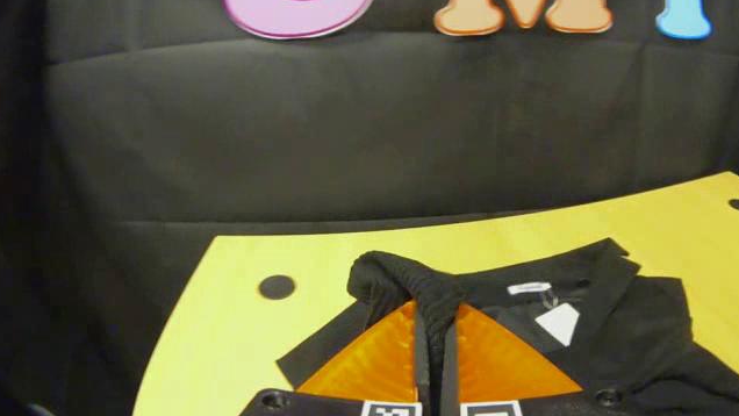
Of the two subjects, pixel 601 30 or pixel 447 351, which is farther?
pixel 601 30

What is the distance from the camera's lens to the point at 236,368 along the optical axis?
1.069 ft

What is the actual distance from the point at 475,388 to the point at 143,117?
675mm

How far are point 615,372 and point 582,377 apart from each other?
30mm

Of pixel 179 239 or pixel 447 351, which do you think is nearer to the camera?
pixel 447 351

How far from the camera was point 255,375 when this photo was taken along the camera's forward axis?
0.319m

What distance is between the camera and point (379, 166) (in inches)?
24.24

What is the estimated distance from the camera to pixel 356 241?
563 millimetres

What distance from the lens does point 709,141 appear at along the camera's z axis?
56.1cm

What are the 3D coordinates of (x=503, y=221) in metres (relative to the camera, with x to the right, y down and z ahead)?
(0.216, 0.030, 0.575)

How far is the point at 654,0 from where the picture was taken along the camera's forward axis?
1.370ft

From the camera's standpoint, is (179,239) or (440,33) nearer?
(440,33)

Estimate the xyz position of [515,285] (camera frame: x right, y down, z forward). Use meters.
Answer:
(0.167, 0.111, 0.408)

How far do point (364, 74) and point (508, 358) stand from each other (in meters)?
0.513

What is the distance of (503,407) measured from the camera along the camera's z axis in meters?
0.073

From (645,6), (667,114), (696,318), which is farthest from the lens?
(667,114)

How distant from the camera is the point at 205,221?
25.84 inches

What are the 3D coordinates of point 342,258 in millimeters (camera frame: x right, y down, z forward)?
(-40, 81, 515)

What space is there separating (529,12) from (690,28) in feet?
1.249

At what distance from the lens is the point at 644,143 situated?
570 mm

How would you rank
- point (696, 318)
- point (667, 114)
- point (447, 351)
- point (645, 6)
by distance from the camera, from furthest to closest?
point (667, 114) → point (645, 6) → point (696, 318) → point (447, 351)

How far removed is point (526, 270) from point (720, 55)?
0.703m

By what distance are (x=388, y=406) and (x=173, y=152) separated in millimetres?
636
